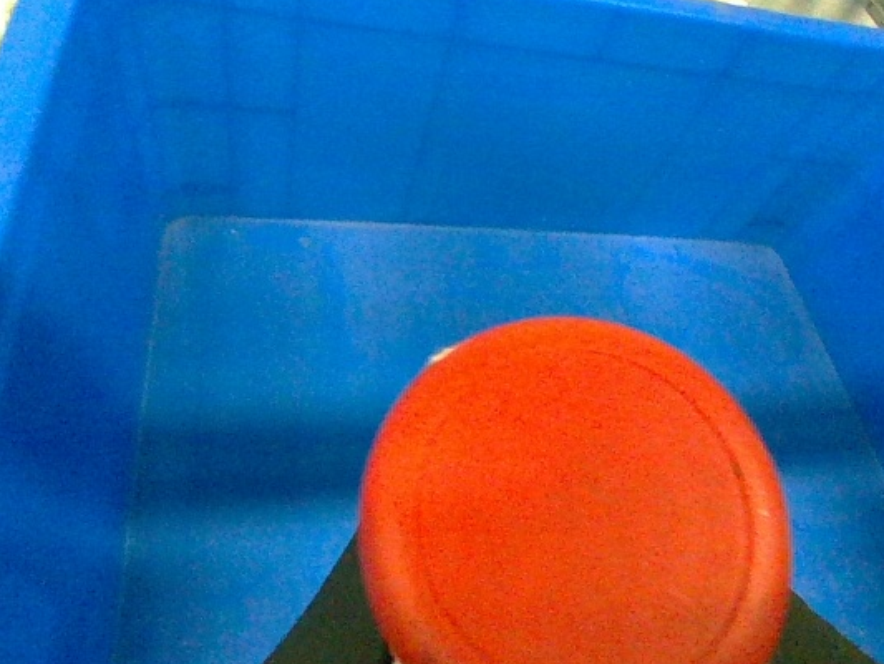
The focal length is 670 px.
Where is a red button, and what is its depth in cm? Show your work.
Pixel: (574, 508)
Edges: (360, 507), (786, 507)
Size in pixels = 786 - 360 = 426 px
Actual size ~ 4.1 cm
Distance from the camera = focal length * actual size / size in pixels = 670 * 4.1 / 426 = 6.4 cm
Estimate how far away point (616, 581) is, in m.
0.06
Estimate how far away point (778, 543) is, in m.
0.06
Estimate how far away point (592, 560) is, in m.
0.06
